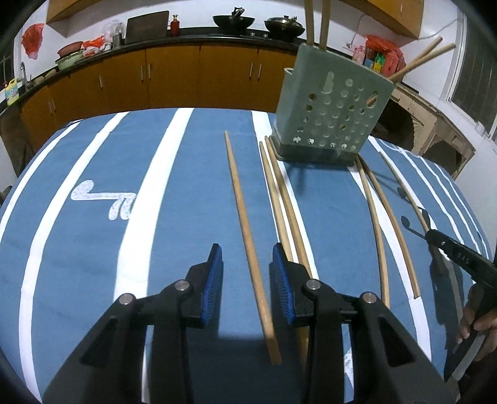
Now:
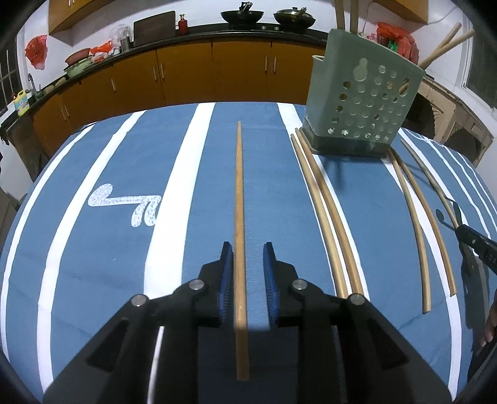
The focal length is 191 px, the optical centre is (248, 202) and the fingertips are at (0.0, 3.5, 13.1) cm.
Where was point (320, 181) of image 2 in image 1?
[281, 186]
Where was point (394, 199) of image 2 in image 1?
[356, 205]
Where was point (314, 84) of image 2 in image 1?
[283, 95]
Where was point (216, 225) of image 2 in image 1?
[184, 221]
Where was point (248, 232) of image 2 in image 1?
[210, 228]
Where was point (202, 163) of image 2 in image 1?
[175, 165]
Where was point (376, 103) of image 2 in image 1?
[342, 115]
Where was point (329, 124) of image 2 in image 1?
[294, 133]
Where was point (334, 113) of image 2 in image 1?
[299, 123]
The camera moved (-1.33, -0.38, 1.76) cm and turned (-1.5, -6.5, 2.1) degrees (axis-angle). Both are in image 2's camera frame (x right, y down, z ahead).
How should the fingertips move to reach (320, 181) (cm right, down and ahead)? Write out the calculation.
Same point in image 1: (281, 186)
Lens distortion: too large to triangulate
Depth ≈ 17.6 cm
Right of the camera ≈ 7.1 cm
Down from the camera ≈ -2.1 cm
Offset = (right, down, depth) - fingertips = (7.1, -2.1, 17.6) - (0.0, 3.5, 13.1) = (7.1, -5.6, 4.5) cm
Would closing now pinch that exact spot? no
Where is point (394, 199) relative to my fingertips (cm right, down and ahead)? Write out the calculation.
Same point in image 1: (356, 205)
Lens distortion: too large to triangulate
Depth ≈ 16.9 cm
Right of the camera ≈ 16.5 cm
Down from the camera ≈ -0.4 cm
Offset = (right, down, depth) - fingertips = (16.5, -0.4, 16.9) - (0.0, 3.5, 13.1) = (16.5, -3.9, 3.8) cm
Would closing now pinch that exact spot? no
